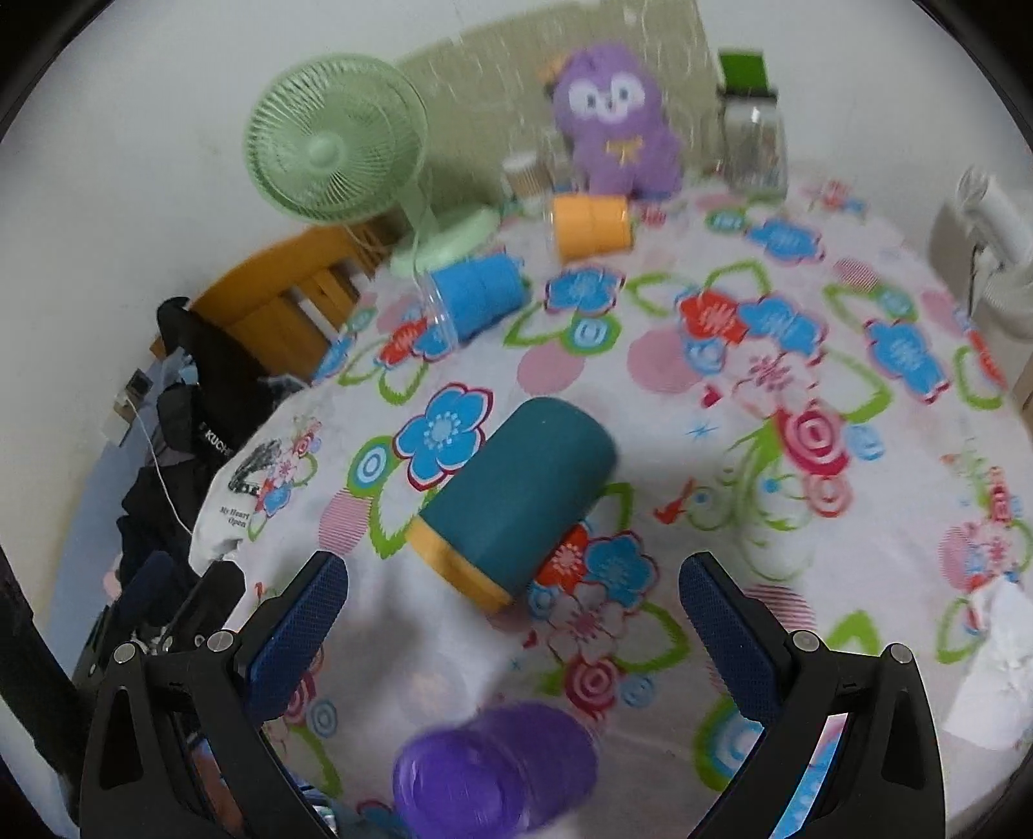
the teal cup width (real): 6.2 centimeters
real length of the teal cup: 10.9 centimeters
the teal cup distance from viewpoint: 18.4 centimeters
